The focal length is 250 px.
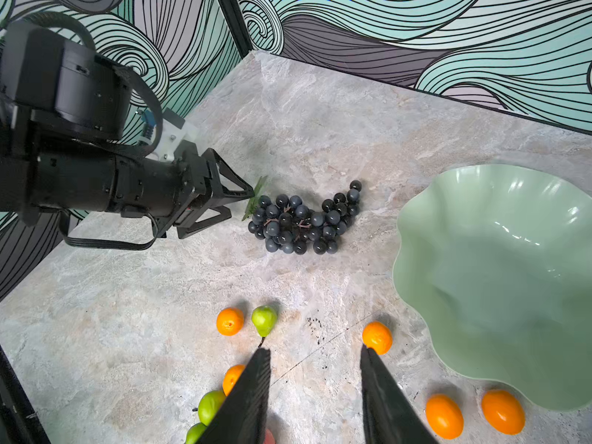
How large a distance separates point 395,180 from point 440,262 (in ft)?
0.433

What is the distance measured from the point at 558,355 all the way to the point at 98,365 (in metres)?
0.533

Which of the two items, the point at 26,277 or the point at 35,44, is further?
the point at 26,277

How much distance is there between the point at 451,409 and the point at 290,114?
478mm

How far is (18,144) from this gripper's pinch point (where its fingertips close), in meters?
0.230

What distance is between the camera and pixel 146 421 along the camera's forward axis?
0.315 m

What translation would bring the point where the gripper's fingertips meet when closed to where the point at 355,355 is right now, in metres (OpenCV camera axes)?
(0.065, 0.096, 0.194)

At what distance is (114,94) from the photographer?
8.29 inches

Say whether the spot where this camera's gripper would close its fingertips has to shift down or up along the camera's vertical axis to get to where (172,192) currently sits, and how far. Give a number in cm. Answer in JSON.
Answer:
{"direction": "up", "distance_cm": 7.8}

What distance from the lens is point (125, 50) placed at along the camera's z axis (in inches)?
19.23

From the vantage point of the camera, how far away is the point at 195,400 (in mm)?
311

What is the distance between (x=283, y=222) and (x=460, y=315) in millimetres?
232

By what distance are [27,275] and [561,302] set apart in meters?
0.777

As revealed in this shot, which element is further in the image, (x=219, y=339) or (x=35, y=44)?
(x=219, y=339)

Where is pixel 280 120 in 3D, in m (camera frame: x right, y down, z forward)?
(-0.028, -0.187, 0.494)

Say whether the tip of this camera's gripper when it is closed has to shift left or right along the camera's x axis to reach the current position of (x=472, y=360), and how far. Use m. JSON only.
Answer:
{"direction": "right", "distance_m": 0.157}

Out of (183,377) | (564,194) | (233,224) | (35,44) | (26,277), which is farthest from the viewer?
(26,277)

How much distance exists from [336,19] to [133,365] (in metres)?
0.631

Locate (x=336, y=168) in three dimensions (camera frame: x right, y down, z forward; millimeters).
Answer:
(69, -84, 413)

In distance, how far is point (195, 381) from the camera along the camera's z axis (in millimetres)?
321

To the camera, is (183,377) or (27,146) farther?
(183,377)

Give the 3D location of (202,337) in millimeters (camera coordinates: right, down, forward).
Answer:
(-123, 143, 342)

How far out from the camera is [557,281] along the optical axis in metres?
0.260

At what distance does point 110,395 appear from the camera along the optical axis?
13.35 inches

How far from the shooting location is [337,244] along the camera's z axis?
35.4 cm

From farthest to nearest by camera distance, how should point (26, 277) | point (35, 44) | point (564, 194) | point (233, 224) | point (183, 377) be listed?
1. point (26, 277)
2. point (233, 224)
3. point (183, 377)
4. point (564, 194)
5. point (35, 44)

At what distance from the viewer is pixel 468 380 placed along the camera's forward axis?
0.828 feet
